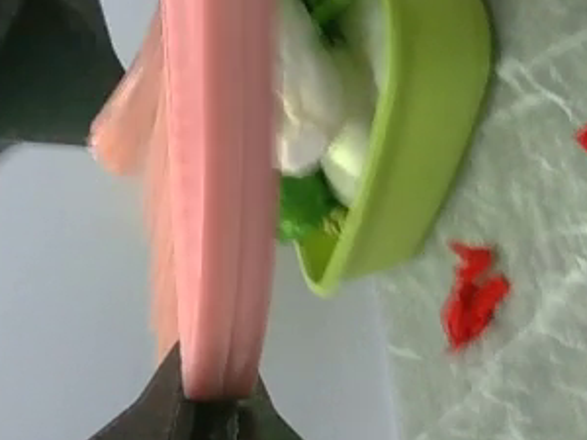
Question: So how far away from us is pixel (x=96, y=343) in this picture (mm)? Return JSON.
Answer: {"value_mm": 654}

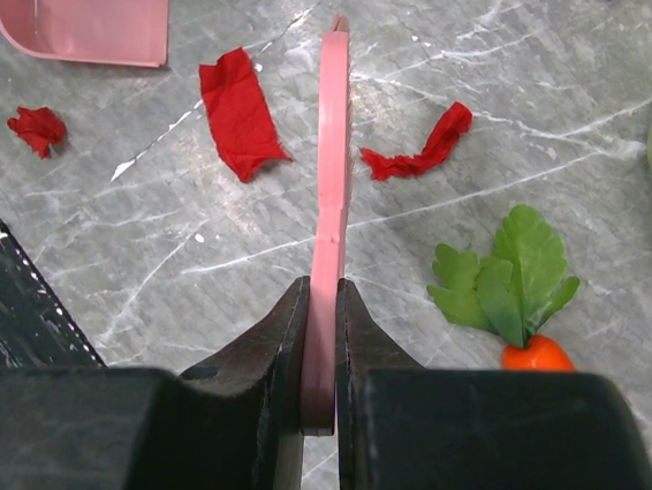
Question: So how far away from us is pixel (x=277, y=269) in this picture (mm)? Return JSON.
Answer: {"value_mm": 360}

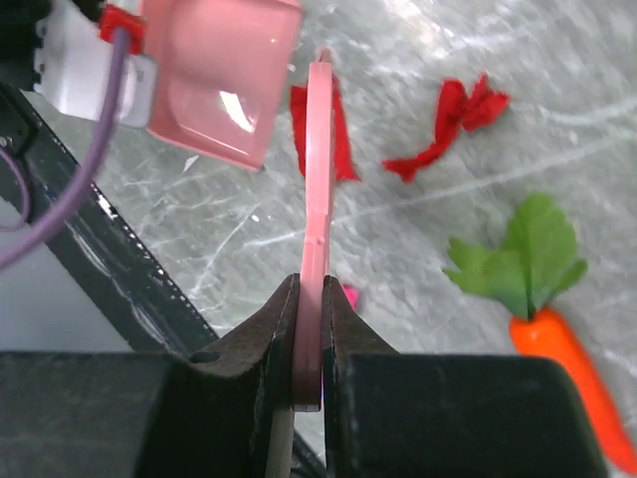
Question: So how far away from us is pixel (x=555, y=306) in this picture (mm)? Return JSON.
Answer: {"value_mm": 323}

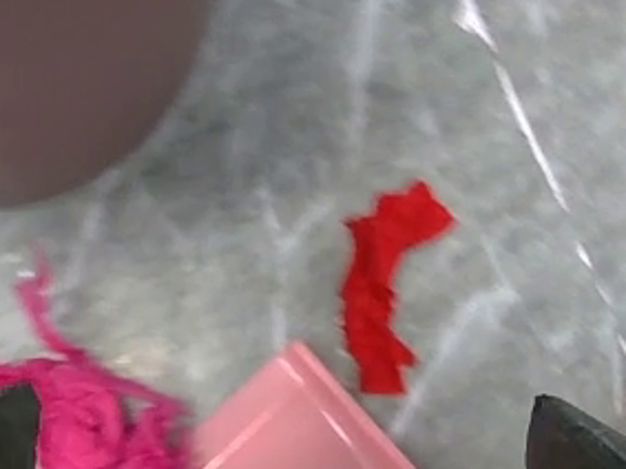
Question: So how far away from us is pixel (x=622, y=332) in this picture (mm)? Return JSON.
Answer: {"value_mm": 337}

